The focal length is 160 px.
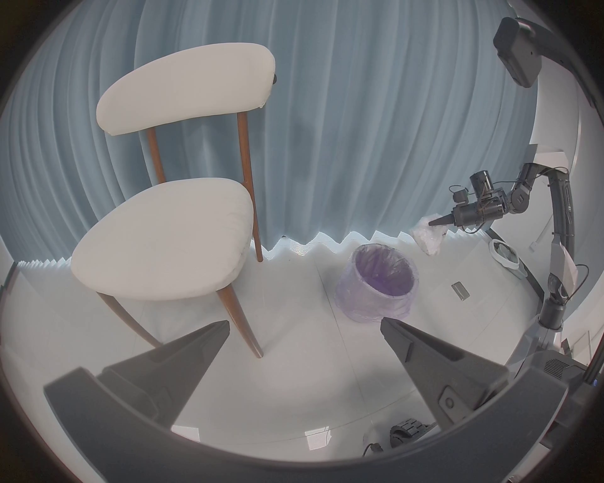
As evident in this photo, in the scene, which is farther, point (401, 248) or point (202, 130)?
point (401, 248)

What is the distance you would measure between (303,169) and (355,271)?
16.59 inches

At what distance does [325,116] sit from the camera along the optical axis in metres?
0.45

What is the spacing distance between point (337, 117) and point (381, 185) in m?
0.40

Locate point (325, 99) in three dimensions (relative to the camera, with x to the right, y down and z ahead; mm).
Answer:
(75, -453, 411)

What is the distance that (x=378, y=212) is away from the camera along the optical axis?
81.9cm

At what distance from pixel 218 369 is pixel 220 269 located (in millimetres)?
524

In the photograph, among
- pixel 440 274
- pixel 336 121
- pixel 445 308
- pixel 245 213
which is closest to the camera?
pixel 245 213

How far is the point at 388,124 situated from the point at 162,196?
83.8cm

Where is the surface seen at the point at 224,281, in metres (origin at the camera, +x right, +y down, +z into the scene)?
(-0.097, 0.049, 0.189)

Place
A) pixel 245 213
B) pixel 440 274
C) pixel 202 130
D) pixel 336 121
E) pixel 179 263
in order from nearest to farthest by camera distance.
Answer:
1. pixel 179 263
2. pixel 245 213
3. pixel 202 130
4. pixel 336 121
5. pixel 440 274

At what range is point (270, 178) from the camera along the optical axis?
0.57 metres

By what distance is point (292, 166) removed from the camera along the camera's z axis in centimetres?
60.6

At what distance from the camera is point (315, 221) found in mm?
798

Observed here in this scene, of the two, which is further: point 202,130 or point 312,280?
point 312,280

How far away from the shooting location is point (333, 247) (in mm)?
899

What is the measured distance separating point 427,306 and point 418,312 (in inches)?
2.99

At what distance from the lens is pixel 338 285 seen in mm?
630

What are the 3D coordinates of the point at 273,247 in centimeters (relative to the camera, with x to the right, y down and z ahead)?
(-14.0, 2.2, 80.4)

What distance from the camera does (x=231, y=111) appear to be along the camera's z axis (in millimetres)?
320

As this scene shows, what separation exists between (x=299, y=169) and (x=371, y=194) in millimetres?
409

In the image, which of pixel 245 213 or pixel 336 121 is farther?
pixel 336 121

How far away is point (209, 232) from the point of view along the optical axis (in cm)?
22.6
